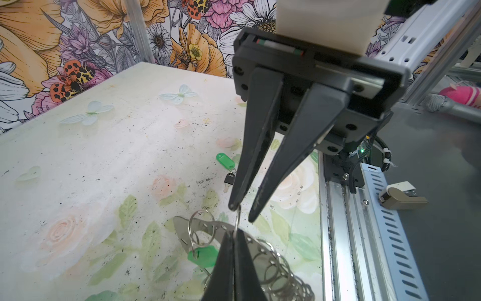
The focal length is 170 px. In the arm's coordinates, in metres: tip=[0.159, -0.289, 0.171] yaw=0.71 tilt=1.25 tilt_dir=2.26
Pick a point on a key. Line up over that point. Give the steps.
Key: at (229, 177)
Going straight down, the gripper lands at: (229, 287)
Gap right in the image ~ -0.003 m
Gap up in the image ~ 0.162 m
Image right, in the arm's axes = (cos(yaw), sin(yaw)) = (cos(0.71), sin(0.71)) = (0.758, 0.652)
Image up, in the arm's axes = (-sin(yaw), cos(yaw)) = (-0.652, 0.758)
Move = gap right * image right + gap up * image up = -0.003 * (0.758, 0.652) + 0.162 * (-0.652, 0.758) = (-0.108, 0.121) m
Target = tip + move = (0.159, -0.289) + (-0.108, 0.121) = (0.051, -0.168) m
Distance to move = sqrt((-0.108)**2 + 0.121**2) = 0.162 m
Lined up to begin with (within 0.02 m)? 0.162 >= 0.02, so no
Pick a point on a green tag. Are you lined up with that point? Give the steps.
Green tag: at (208, 253)
Going straight down, the gripper lands at: (229, 287)
Gap right in the image ~ -0.032 m
Gap up in the image ~ 0.035 m
Image right, in the arm's axes = (cos(yaw), sin(yaw)) = (cos(0.71), sin(0.71)) = (0.758, 0.652)
Image up, in the arm's axes = (-sin(yaw), cos(yaw)) = (-0.652, 0.758)
Move = gap right * image right + gap up * image up = -0.032 * (0.758, 0.652) + 0.035 * (-0.652, 0.758) = (-0.047, 0.006) m
Target = tip + move = (0.159, -0.289) + (-0.047, 0.006) = (0.112, -0.283) m
Distance to move = sqrt((-0.047)**2 + 0.006**2) = 0.047 m
Lined up (within 0.02 m)? 0.047 >= 0.02, so no
